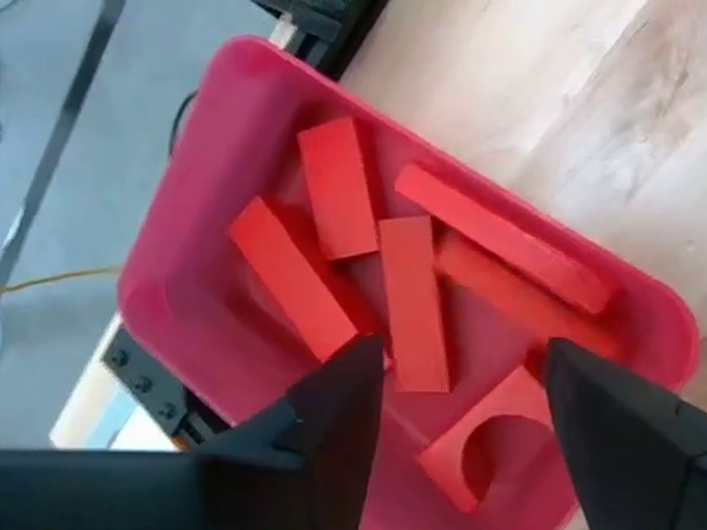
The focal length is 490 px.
The fingertips would draw even with the red blocks at column 407, row 300 after a forward move of 8.9 centimetres.
The along-axis distance from the fingertips to the red plastic tray at column 181, row 224 works out to 9.6 centimetres.
To bring the tool in line with the red plastic tray at column 181, row 224, nudge it left.
